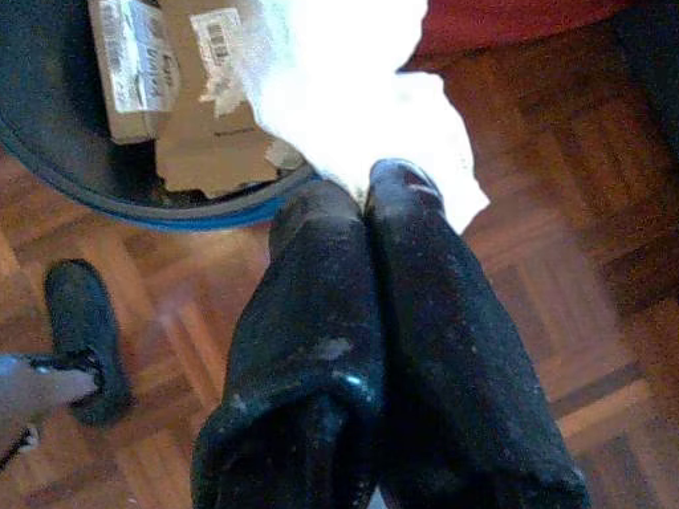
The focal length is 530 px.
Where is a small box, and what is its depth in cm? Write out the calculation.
Location: (135, 48)
Opposite edges: (100, 70), (173, 57)
Size in the image = sqrt((173 - 100)^2 + (70 - 57)^2) = 74 px
True size ≈ 6.4 cm
Distance = focal length * true size / size in the image = 530 * 6.4 / 74 = 45.8 cm
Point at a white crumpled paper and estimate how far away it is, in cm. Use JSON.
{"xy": [337, 65], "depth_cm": 10.6}
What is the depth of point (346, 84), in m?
0.106
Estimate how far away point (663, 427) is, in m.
0.640
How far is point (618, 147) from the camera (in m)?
0.619
